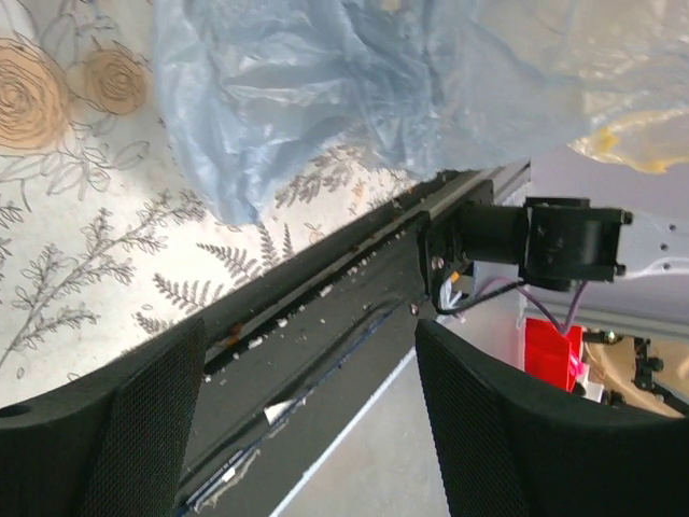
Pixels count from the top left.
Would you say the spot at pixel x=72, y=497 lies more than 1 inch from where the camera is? Yep.
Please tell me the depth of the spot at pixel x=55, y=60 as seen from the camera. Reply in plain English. Approximately 6.7 inches.
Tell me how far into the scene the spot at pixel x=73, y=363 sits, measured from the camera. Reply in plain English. That's 7.4 inches.
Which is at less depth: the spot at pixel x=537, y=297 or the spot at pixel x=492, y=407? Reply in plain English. The closer one is the spot at pixel x=492, y=407.
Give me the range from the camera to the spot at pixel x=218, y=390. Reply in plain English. Depth: 10.1 inches.
